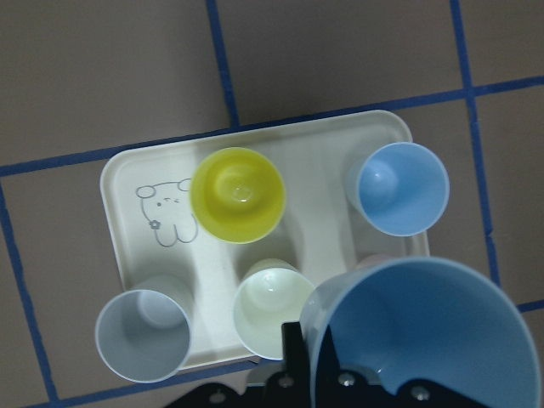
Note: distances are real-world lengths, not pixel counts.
The distance of the point at [346, 301] from the point at [16, 224] is about 34.6 centimeters.
Seen from the camera, the point at [23, 337] lies at a depth of 40.5 centimeters.
The vector from the point at [488, 269] to the point at [300, 29] has a length of 32.0 centimeters.
Comparing the point at [346, 301] and the point at [16, 224], the smaller distance from the camera belongs to the point at [346, 301].
